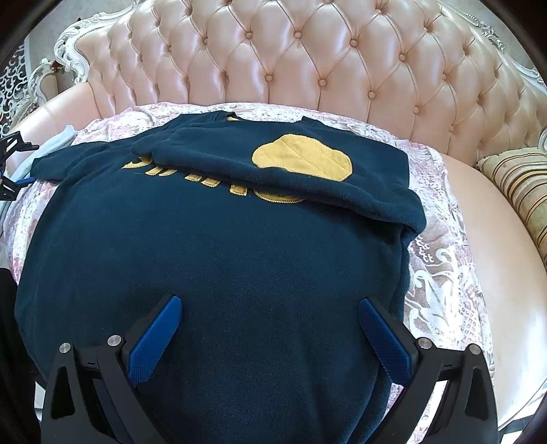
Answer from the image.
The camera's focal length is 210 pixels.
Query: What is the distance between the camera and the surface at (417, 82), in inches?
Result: Its depth is about 13.0 in.
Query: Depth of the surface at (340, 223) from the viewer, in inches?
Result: 5.6 in, roughly.
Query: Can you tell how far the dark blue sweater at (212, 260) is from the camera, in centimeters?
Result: Roughly 12.0 cm.
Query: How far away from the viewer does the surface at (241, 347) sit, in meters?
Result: Roughly 0.090 m.
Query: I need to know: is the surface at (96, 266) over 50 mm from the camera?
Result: Yes.
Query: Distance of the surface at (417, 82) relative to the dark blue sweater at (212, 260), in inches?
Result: Somewhere around 24.3 in.
